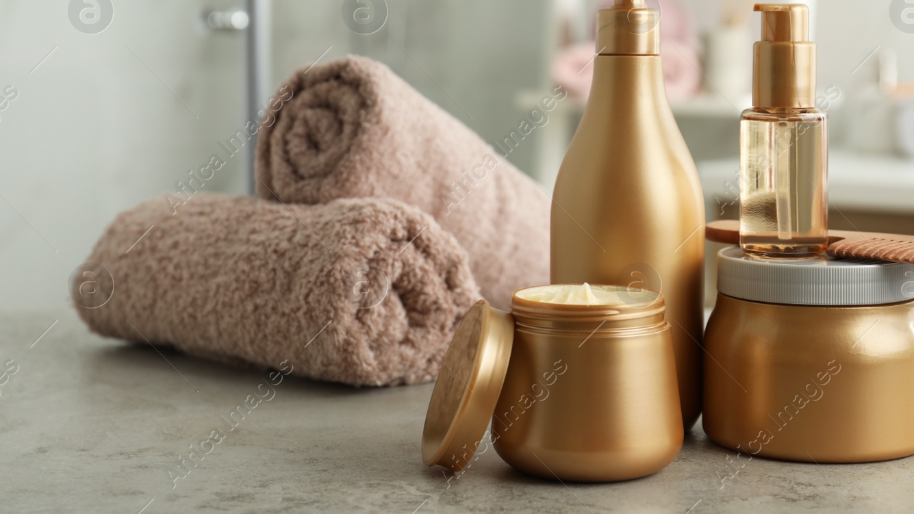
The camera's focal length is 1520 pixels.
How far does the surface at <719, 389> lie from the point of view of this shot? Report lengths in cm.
69.5 cm
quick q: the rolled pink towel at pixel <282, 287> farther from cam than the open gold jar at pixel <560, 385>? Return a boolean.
true
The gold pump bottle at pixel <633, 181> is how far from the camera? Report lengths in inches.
27.4 in
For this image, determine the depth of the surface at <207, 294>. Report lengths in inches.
32.8 in
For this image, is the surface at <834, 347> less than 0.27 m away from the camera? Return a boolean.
false
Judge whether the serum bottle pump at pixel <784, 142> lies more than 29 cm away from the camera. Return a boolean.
true
